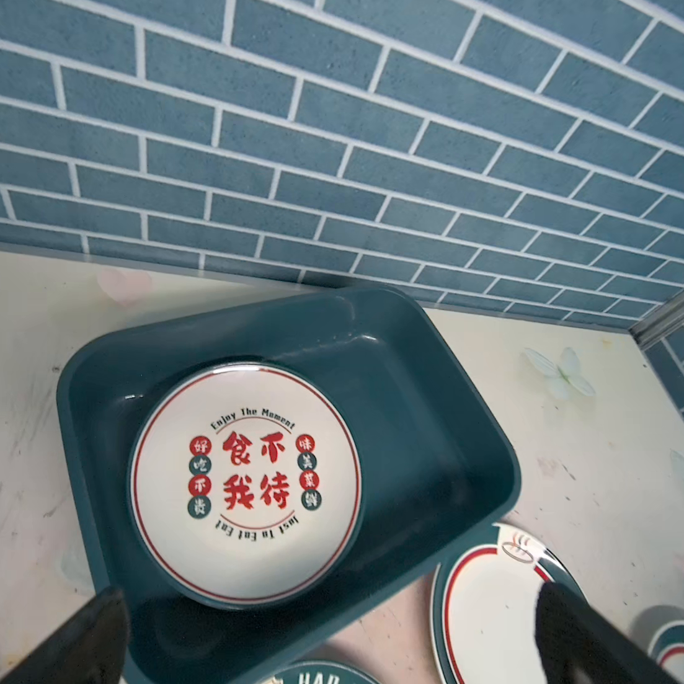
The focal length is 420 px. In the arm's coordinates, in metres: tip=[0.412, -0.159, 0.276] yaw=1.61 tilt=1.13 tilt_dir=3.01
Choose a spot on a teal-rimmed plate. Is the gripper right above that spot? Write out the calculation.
Teal-rimmed plate: pixel (487, 586)
Where the gripper would land: (201, 663)
Error right in the picture ≈ 0.255 m
Error up in the picture ≈ 0.057 m
Picture right, in the arm's axes = (cos(yaw), sin(yaw)) = (cos(1.61), sin(1.61)) = (-0.039, 0.999)
Picture up, in the arm's axes = (-sin(yaw), cos(yaw)) = (-0.999, -0.039)
Move = error right * picture right + error up * picture up = 0.255 * (-0.039, 0.999) + 0.057 * (-0.999, -0.039) = (-0.067, 0.253) m
Target = tip + move = (0.412, -0.159) + (-0.067, 0.253) = (0.345, 0.094) m
Length of the move = sqrt((-0.067)^2 + 0.253^2) = 0.262 m
Lined up (within 0.02 m)? 0.262 >= 0.02, so no
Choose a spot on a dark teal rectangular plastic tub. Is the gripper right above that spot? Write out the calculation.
Dark teal rectangular plastic tub: pixel (355, 338)
Where the gripper would land: (201, 663)
Error right in the picture ≈ 0.126 m
Error up in the picture ≈ 0.294 m
Picture right, in the arm's axes = (cos(yaw), sin(yaw)) = (cos(1.61), sin(1.61)) = (-0.039, 0.999)
Picture up, in the arm's axes = (-sin(yaw), cos(yaw)) = (-0.999, -0.039)
Move = error right * picture right + error up * picture up = 0.126 * (-0.039, 0.999) + 0.294 * (-0.999, -0.039) = (-0.299, 0.114) m
Target = tip + move = (0.412, -0.159) + (-0.299, 0.114) = (0.113, -0.045) m
Length of the move = sqrt((-0.299)^2 + 0.114^2) = 0.320 m
Lined up (within 0.02 m)? 0.320 >= 0.02, so no
